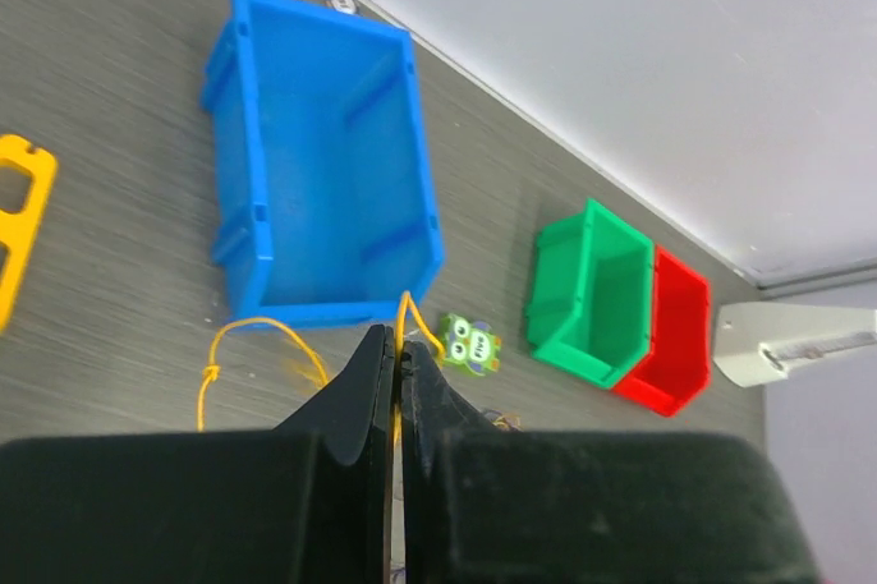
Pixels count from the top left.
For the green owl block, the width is 1.8 inches.
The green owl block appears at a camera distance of 21.7 inches.
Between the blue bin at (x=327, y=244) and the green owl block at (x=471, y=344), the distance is 6.8 inches.
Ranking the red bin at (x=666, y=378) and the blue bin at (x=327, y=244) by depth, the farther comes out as the red bin.
